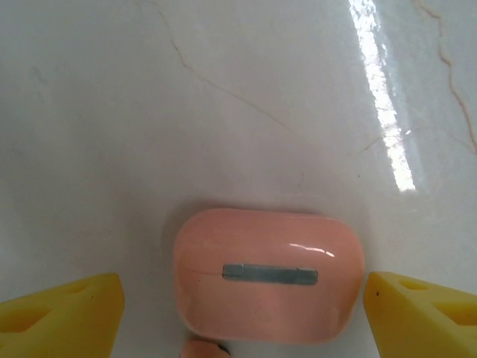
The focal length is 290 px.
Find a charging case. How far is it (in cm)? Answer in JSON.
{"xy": [268, 271], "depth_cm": 8.5}
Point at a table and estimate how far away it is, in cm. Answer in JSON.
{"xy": [223, 89], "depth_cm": 9.0}
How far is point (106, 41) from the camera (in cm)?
8.7
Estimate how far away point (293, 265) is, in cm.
8.5
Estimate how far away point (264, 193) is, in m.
0.099
